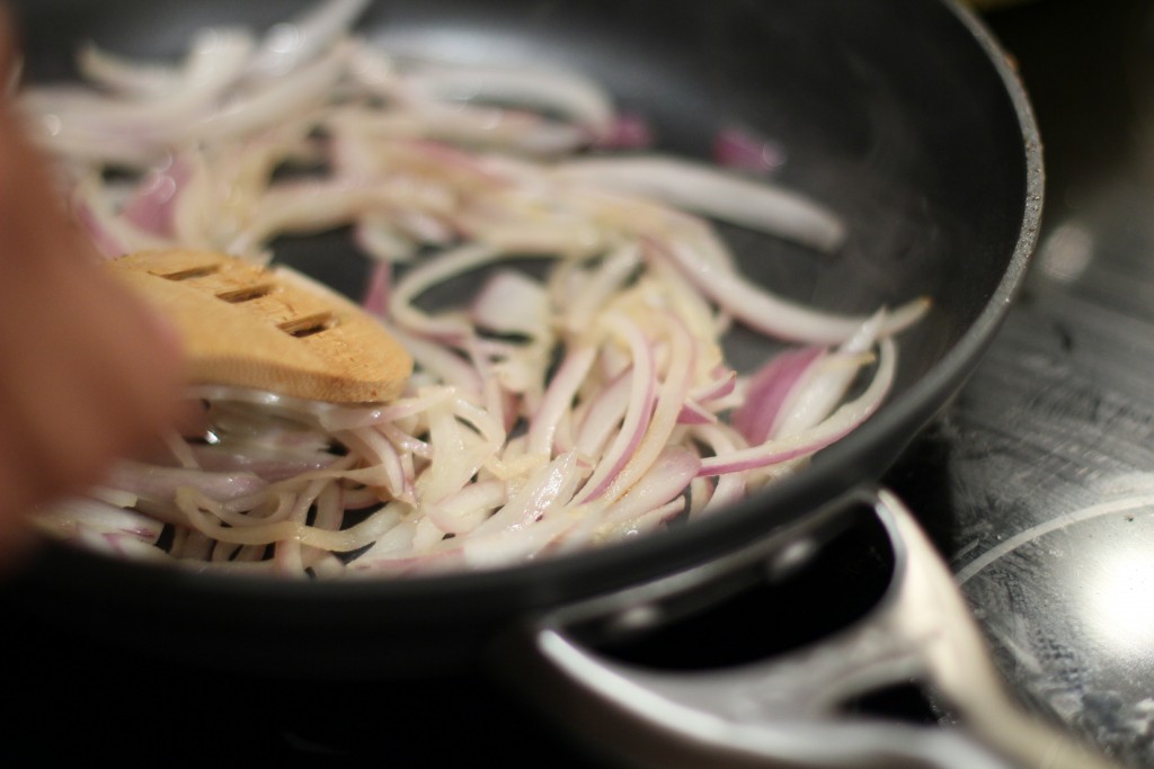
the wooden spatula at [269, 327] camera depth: 32.3 centimeters
